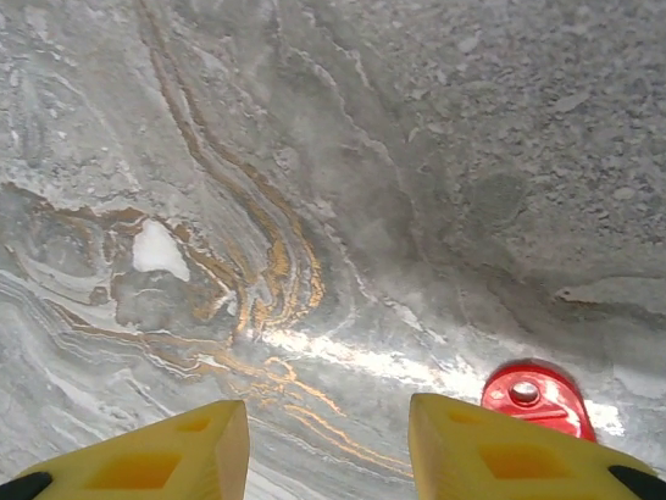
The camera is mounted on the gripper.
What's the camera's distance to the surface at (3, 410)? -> 20.3 cm
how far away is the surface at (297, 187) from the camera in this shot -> 11.9 cm
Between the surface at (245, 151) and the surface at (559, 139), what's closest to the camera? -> The surface at (559, 139)
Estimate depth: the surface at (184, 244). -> 13.8 cm
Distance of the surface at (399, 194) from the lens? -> 11.0 cm
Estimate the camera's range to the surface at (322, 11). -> 10.4 cm
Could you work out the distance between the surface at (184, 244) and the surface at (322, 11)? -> 7.4 cm
